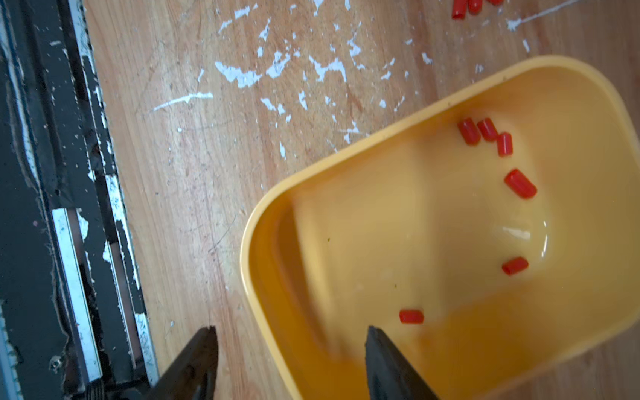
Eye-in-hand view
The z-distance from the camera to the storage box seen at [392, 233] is two hundred twenty millimetres.
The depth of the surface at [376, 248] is two hundred nineteen millimetres.
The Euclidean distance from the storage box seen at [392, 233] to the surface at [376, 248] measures eighteen millimetres.
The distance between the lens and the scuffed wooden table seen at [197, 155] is two hundred three millimetres.
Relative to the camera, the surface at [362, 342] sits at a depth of two hundred nineteen millimetres.
